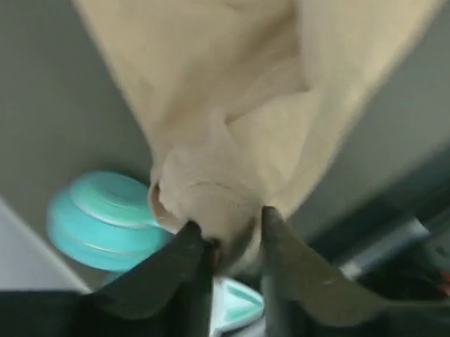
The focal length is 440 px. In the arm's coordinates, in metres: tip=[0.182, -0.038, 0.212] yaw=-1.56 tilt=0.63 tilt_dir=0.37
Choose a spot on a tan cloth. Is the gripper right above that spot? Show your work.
Tan cloth: pixel (248, 14)
Going straight down, the gripper lands at: (235, 218)
Gap right in the image ≈ -0.036 m, ignoring height (the point only appears right of the landing spot because of the viewpoint)
Gap up in the image ≈ 0.071 m
Image right, in the arm's axes = (cos(yaw), sin(yaw)) = (cos(-1.56), sin(-1.56)) = (0.011, -1.000)
Image up, in the arm's axes = (-sin(yaw), cos(yaw)) = (1.000, 0.011)
Move = gap right × image right + gap up × image up = -0.036 × (0.011, -1.000) + 0.071 × (1.000, 0.011) = (0.071, 0.037) m
Goal = tip + move = (0.182, -0.038) + (0.071, 0.037) = (0.253, -0.001) m
Length of the move = √(0.071² + 0.037²) = 0.080 m
Lined up (within 0.02 m)? 0.080 ≥ 0.02, so no
